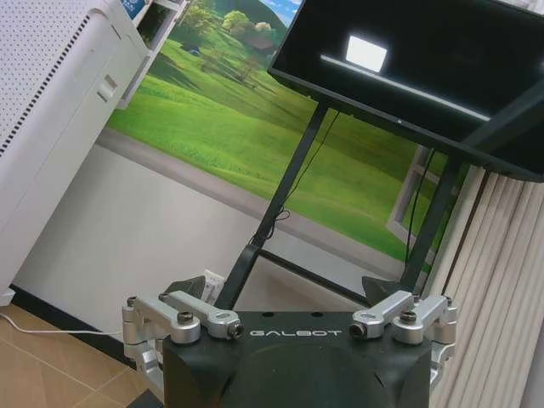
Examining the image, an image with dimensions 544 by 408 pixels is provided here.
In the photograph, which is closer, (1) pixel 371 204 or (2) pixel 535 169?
(2) pixel 535 169

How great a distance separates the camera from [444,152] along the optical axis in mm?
1136

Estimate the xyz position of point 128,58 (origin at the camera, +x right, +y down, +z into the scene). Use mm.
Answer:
(-474, -508, 1133)

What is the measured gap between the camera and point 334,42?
1.161m

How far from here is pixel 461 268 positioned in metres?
1.123

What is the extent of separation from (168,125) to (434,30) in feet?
3.478

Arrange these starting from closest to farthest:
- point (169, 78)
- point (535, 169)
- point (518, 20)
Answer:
1. point (535, 169)
2. point (518, 20)
3. point (169, 78)

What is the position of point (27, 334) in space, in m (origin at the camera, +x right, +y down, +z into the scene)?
(-0.804, 0.431, 1.109)

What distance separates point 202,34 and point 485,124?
117.5 cm

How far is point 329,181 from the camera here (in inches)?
52.29

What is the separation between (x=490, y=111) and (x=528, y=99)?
13.4cm

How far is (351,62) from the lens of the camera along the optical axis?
1.144 meters

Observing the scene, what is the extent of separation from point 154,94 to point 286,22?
66.0cm

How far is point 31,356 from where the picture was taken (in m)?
1.004

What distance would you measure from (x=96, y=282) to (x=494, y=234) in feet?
4.817

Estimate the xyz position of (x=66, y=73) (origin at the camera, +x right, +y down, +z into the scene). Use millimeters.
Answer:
(-559, -371, 921)

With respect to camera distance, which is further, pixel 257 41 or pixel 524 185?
pixel 257 41

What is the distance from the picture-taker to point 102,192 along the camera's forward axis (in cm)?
134.2

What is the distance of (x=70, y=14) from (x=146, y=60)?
518 millimetres

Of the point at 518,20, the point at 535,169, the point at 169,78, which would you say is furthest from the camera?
the point at 169,78

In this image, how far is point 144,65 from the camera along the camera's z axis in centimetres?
142.9

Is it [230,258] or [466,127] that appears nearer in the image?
[466,127]

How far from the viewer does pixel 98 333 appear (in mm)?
1215
